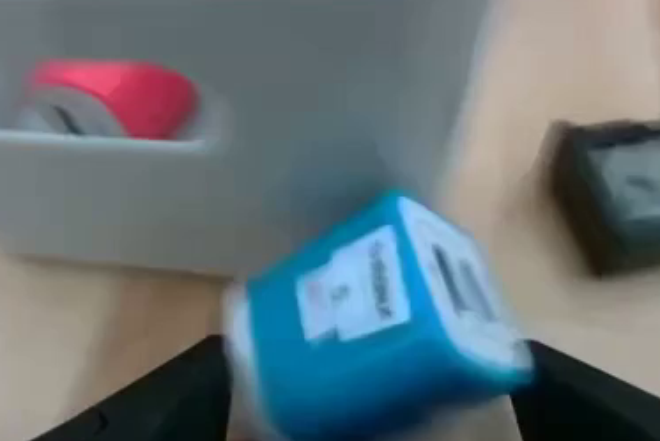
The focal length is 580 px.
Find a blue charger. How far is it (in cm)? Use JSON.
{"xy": [376, 340], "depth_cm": 8.5}
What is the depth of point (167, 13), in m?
0.069
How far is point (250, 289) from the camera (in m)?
0.102
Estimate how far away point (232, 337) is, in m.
0.100
